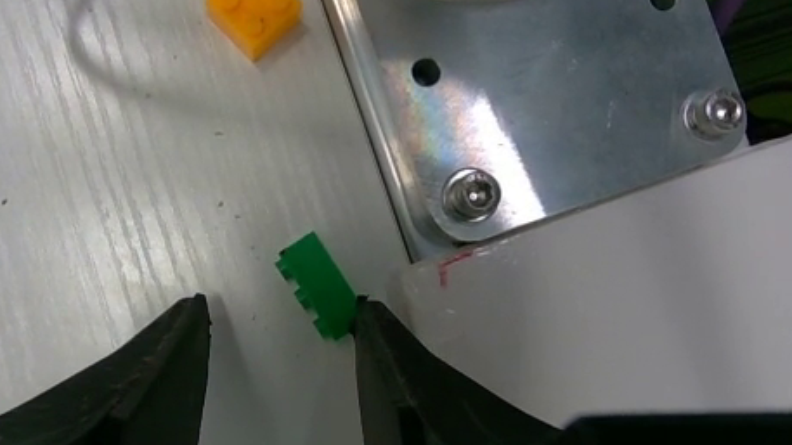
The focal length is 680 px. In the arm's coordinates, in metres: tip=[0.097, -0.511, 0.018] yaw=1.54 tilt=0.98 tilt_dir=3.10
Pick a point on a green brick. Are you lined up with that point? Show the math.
Green brick: pixel (318, 283)
Going straight down, the gripper lands at: (279, 318)
Offset right in the picture ≈ 0.009 m
Offset up in the picture ≈ 0.007 m
Picture right, in the arm's axes = (cos(yaw), sin(yaw)) = (cos(1.54), sin(1.54)) = (0.031, 1.000)
Picture up, in the arm's axes = (-sin(yaw), cos(yaw)) = (-1.000, 0.031)
Move = offset right × picture right + offset up × picture up = 0.009 × (0.031, 1.000) + 0.007 × (-1.000, 0.031) = (-0.007, 0.009) m
New position = tip + move = (0.097, -0.511) + (-0.007, 0.009) = (0.090, -0.502) m
Distance to move = √((-0.007)² + 0.009²) = 0.011 m
Lined up (within 0.02 m)? 0.011 < 0.02, so yes
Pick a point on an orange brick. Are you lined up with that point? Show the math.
Orange brick: pixel (253, 6)
Going straight down, the gripper lands at: (279, 318)
Offset right in the picture ≈ -0.006 m
Offset up in the picture ≈ 0.071 m
Picture right, in the arm's axes = (cos(yaw), sin(yaw)) = (cos(1.54), sin(1.54)) = (0.031, 1.000)
Picture up, in the arm's axes = (-sin(yaw), cos(yaw)) = (-1.000, 0.031)
Move = offset right × picture right + offset up × picture up = -0.006 × (0.031, 1.000) + 0.071 × (-1.000, 0.031) = (-0.071, -0.004) m
New position = tip + move = (0.097, -0.511) + (-0.071, -0.004) = (0.026, -0.515) m
Distance to move = √((-0.071)² + (-0.004)²) = 0.071 m
Lined up (within 0.02 m)? 0.071 ≥ 0.02, so no
